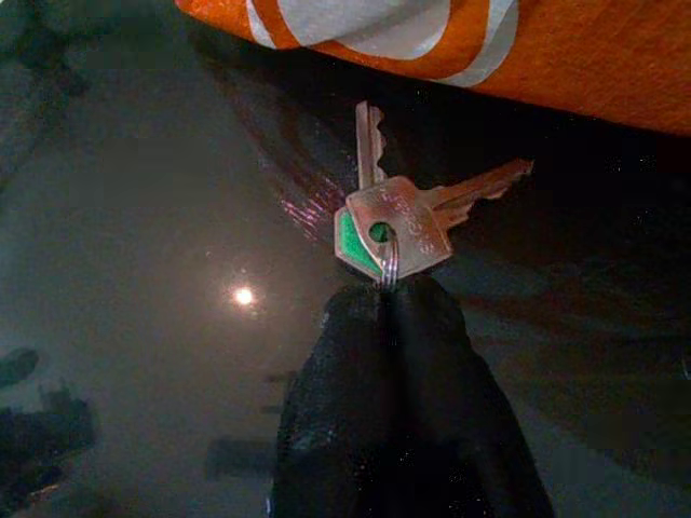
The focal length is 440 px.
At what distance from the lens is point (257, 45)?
178 millimetres

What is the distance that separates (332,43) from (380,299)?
8.9 centimetres

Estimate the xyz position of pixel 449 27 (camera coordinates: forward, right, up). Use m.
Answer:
(0.113, 0.027, 0.060)

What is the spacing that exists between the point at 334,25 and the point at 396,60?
21 mm

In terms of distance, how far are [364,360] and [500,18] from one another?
91mm

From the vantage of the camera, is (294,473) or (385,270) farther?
(385,270)

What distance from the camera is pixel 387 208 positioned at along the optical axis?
111 millimetres

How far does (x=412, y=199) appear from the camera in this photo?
11.3cm

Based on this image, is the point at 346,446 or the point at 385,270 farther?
the point at 385,270

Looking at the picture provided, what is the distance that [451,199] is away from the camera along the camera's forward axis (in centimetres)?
11.5

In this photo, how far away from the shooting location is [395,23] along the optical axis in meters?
0.119

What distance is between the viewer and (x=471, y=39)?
4.46 inches

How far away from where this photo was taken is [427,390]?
0.063 metres

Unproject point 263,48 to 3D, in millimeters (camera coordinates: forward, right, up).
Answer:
(176, -34, 84)

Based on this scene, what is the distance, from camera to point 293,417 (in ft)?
0.203

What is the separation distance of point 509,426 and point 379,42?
0.110 m

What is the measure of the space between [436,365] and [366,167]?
7.0 cm

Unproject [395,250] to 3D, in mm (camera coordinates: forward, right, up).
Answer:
(103, 12, 1)

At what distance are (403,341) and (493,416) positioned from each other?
1.8 centimetres

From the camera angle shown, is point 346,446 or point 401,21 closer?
point 346,446

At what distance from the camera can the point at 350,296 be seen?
0.285 ft
